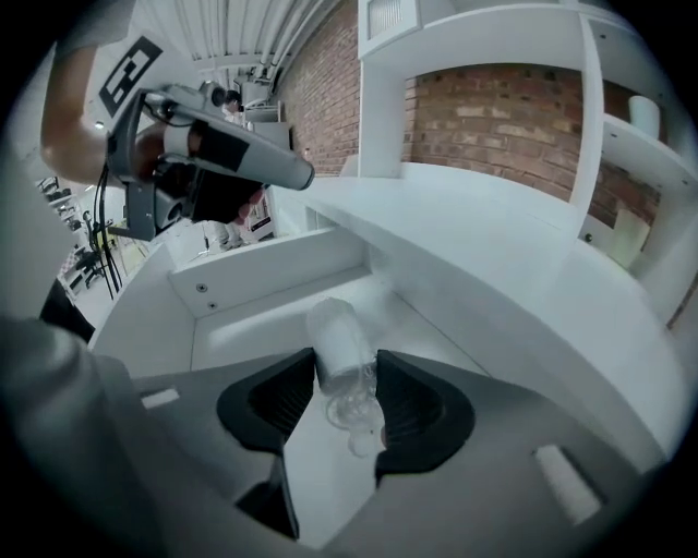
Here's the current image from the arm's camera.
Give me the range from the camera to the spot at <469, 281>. 2.3 in
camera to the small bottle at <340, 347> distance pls 3.6 in
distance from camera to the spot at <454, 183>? 20.3 in
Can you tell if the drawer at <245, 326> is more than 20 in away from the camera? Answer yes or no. No
